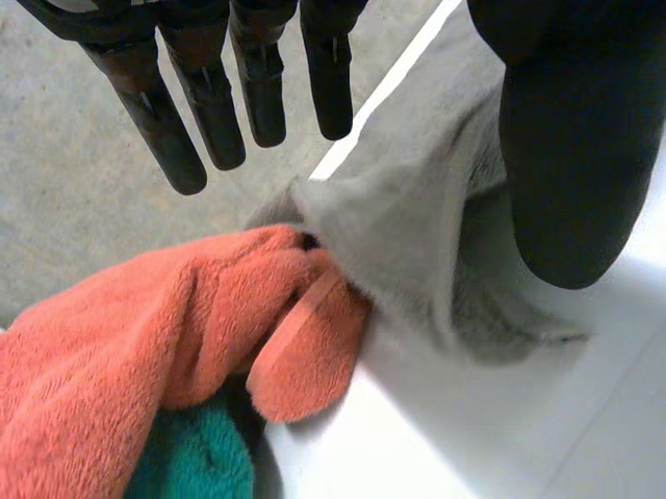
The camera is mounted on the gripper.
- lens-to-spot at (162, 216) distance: 57.4 centimetres.
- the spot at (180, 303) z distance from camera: 19.7 centimetres.
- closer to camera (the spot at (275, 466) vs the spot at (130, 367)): The spot at (130, 367).
